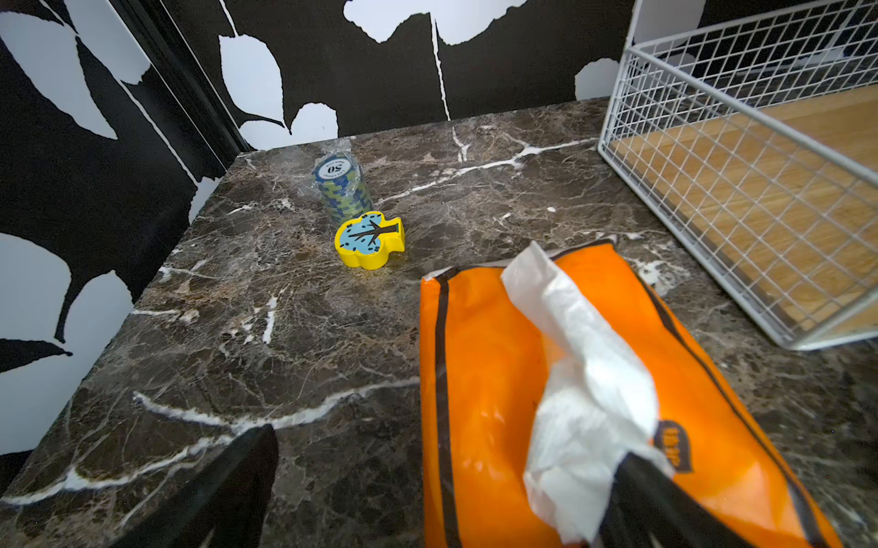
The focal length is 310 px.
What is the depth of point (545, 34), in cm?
34.1
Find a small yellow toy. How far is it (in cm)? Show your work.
Position in the image: (370, 236)
Opposite edges: (339, 254), (402, 227)
Span in the image = sqrt((402 - 339)^2 + (254 - 227)^2) = 69 px
Real span: about 5.3 cm
Distance from the camera = focal length * real span / span in the image = 310 * 5.3 / 69 = 23.8 cm
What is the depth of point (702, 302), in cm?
18.4
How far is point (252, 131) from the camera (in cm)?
41.7
